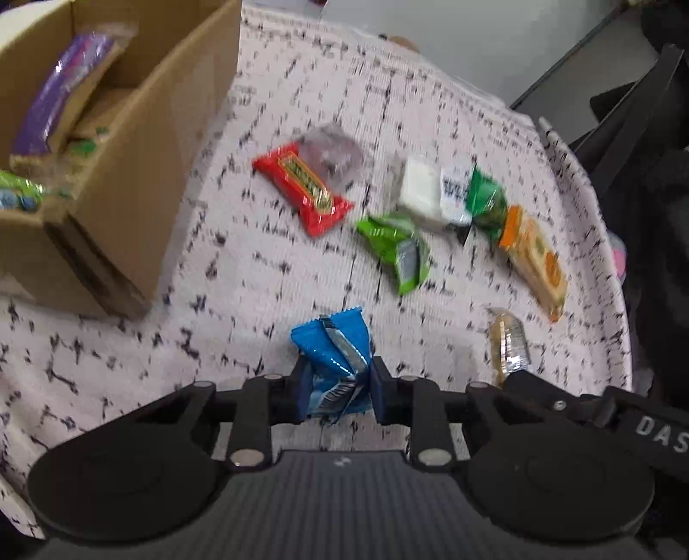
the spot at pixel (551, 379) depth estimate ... 21 centimetres.
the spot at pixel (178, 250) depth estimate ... 16 centimetres.
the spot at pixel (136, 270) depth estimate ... 11 centimetres.
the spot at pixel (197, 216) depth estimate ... 17 centimetres.
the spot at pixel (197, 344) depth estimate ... 15 centimetres.
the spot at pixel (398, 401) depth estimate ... 10 centimetres.
